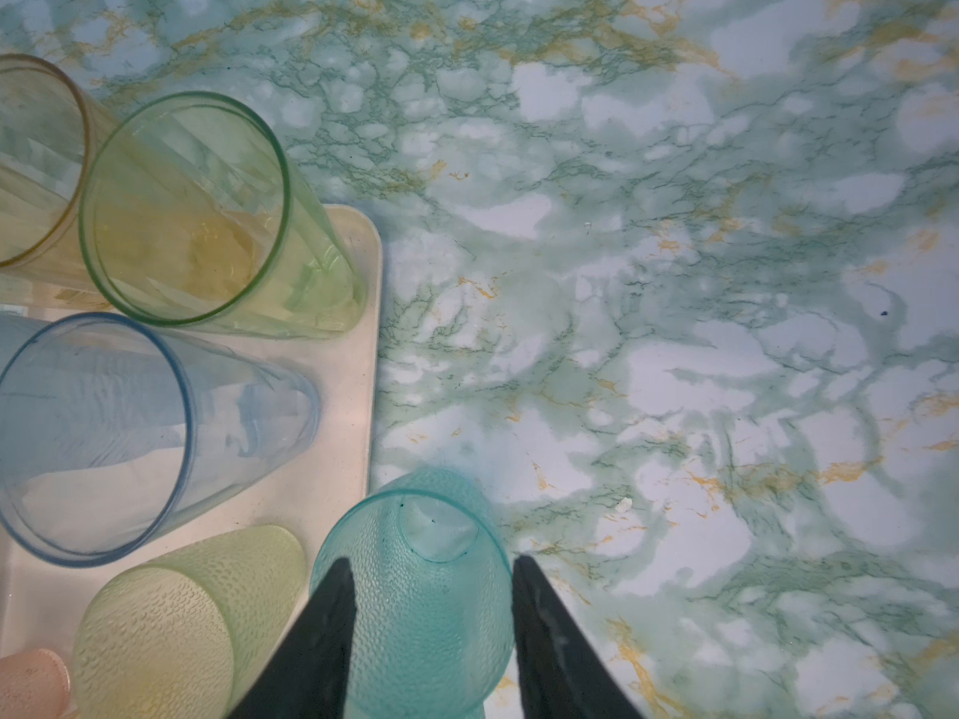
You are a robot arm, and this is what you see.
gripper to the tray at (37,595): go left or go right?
left
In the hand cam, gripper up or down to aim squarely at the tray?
down
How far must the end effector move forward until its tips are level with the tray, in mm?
120 millimetres
